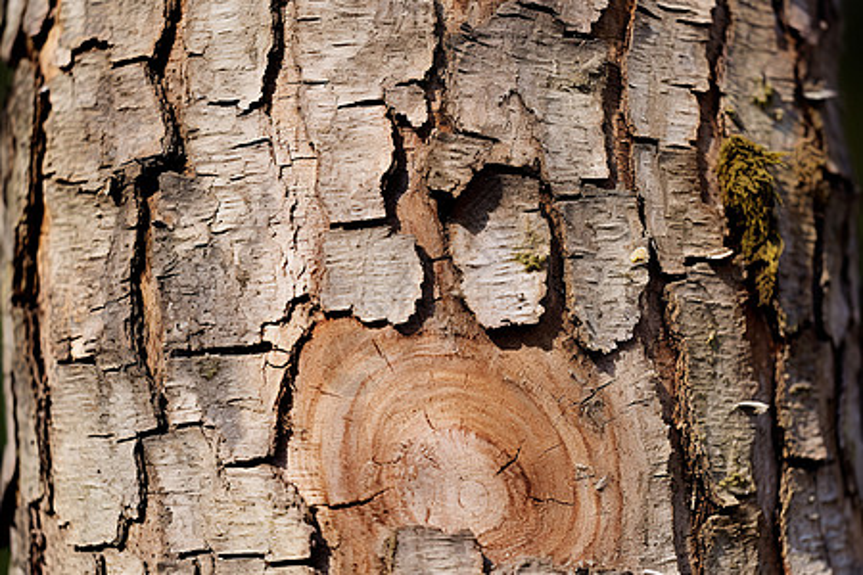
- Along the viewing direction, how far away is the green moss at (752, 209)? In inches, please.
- 24.9in
